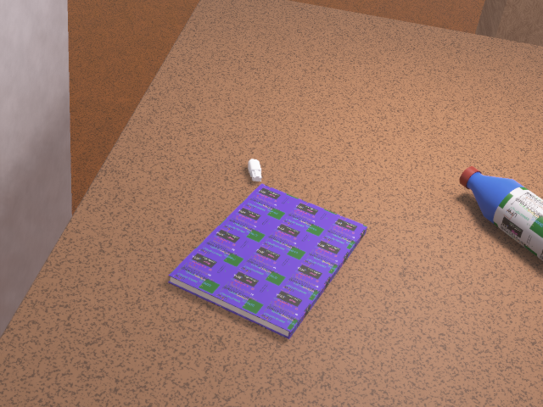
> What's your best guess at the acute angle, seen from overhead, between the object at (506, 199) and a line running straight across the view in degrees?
55 degrees
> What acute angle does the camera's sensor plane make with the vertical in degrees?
36 degrees
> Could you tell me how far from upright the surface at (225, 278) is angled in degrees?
90 degrees
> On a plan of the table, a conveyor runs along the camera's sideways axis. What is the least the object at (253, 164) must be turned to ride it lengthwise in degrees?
81 degrees
